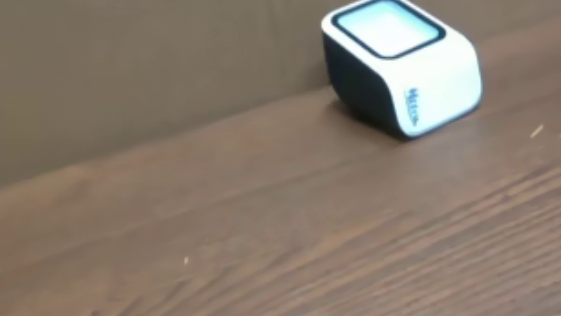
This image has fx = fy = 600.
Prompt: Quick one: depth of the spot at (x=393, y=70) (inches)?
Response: About 19.2 inches.

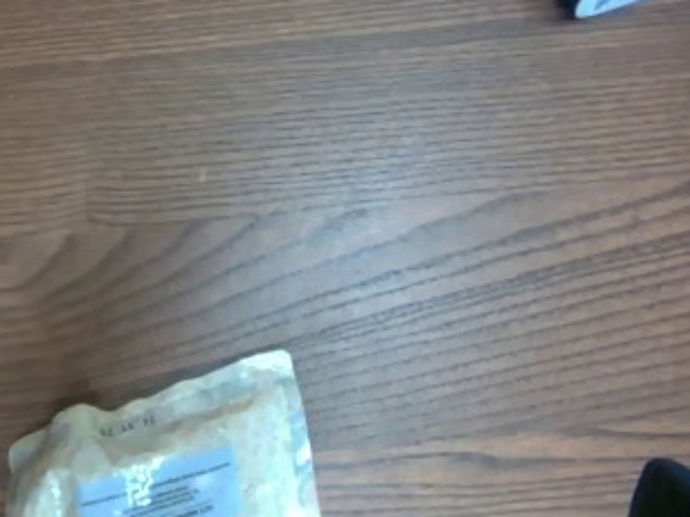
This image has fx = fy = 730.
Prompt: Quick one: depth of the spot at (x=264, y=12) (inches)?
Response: About 14.9 inches.

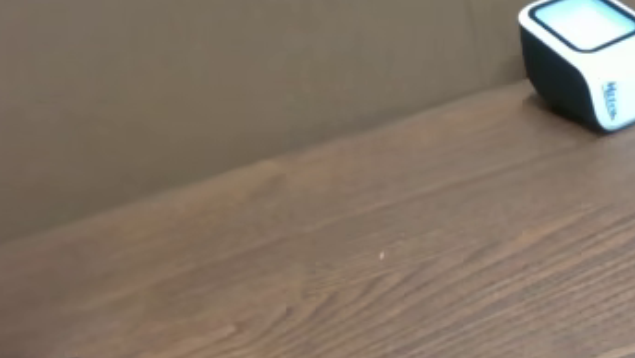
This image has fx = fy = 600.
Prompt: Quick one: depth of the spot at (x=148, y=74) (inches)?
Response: About 23.8 inches.

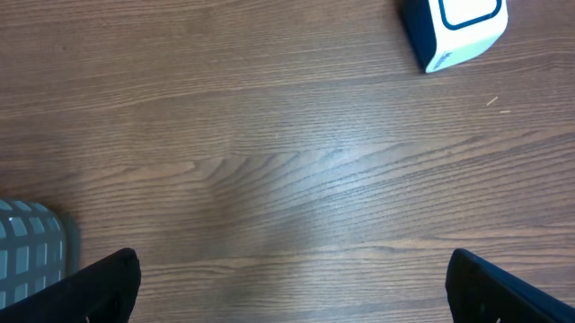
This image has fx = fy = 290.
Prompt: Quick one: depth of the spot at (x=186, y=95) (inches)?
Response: About 14.8 inches.

